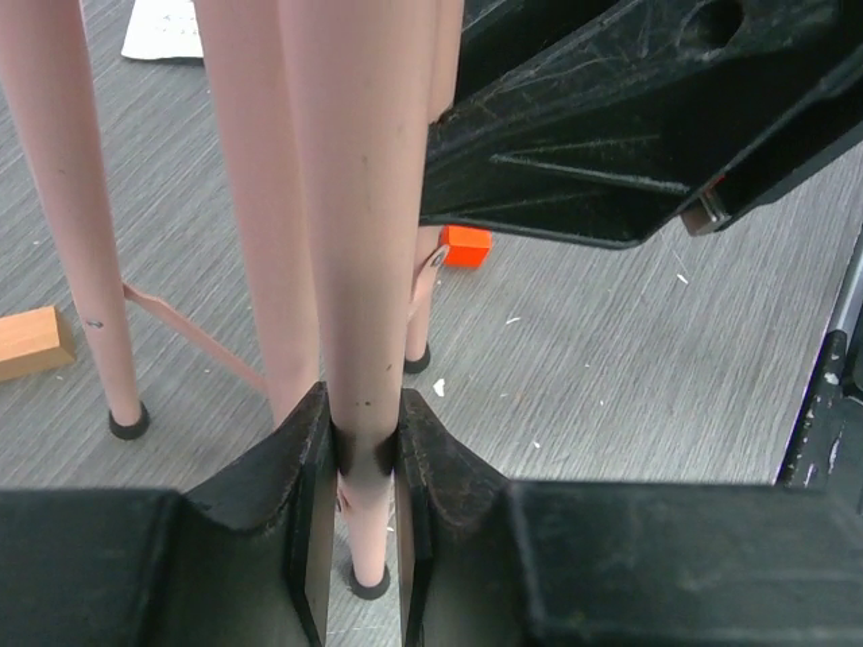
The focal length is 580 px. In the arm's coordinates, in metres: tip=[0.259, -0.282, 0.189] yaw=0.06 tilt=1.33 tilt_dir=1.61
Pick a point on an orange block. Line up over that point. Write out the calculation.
Orange block: at (479, 245)
Spot straight below the gripper: (338, 508)
Offset right in the image ≈ 0.079 m
Offset up in the image ≈ 0.148 m
Image right, in the arm's axes = (cos(yaw), sin(yaw)) = (cos(0.06), sin(0.06)) = (0.998, 0.060)
Image up, in the arm's axes = (-sin(yaw), cos(yaw)) = (-0.060, 0.998)
Move = offset right * image right + offset up * image up = 0.079 * (0.998, 0.060) + 0.148 * (-0.060, 0.998) = (0.070, 0.152) m
New position = tip + move = (0.259, -0.282) + (0.070, 0.152) = (0.329, -0.130) m
Length of the move = sqrt(0.070^2 + 0.152^2) = 0.167 m
Lined up to begin with (within 0.02 m)? 0.167 >= 0.02, so no
